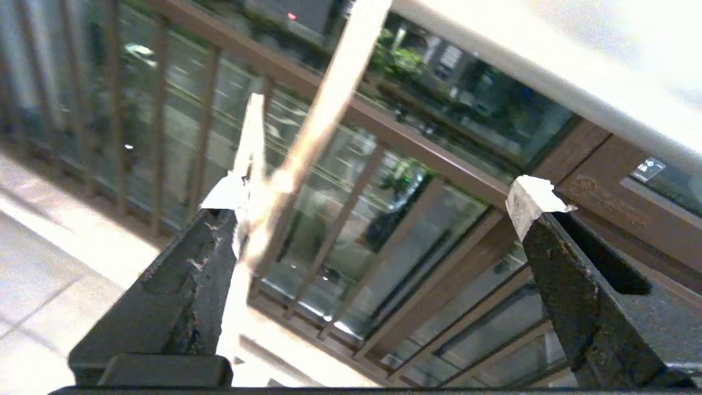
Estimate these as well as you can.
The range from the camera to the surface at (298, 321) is 42.2 inches.
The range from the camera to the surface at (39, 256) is 48.5 inches.
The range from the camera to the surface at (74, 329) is 44.7 inches.
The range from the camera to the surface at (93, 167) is 42.3 inches.
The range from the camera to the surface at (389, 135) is 24.6 inches.
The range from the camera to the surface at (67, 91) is 35.8 inches.
